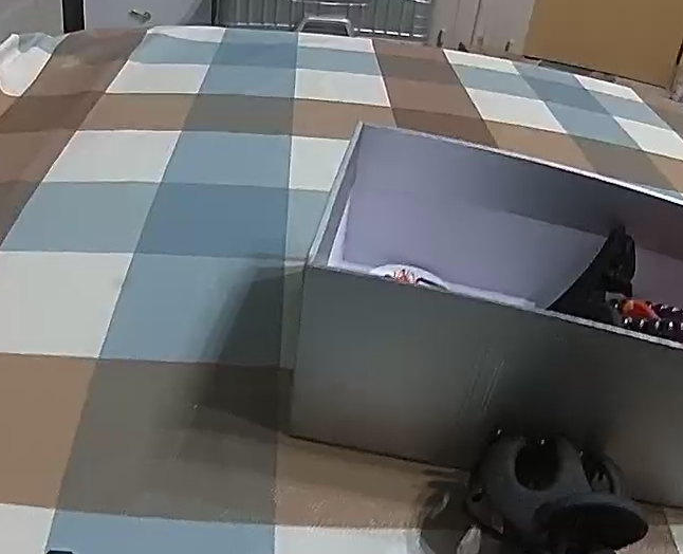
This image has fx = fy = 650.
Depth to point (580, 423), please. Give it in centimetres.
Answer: I'd estimate 17.4 cm.
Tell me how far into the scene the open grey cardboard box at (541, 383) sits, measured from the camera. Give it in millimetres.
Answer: 168 mm, roughly.
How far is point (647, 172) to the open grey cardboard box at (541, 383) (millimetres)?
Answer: Roughly 311 mm in a straight line.
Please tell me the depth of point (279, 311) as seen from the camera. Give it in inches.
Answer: It's about 9.7 in away.
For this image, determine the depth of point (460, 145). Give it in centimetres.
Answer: I'd say 23.5 cm.
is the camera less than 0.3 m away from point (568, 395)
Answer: Yes
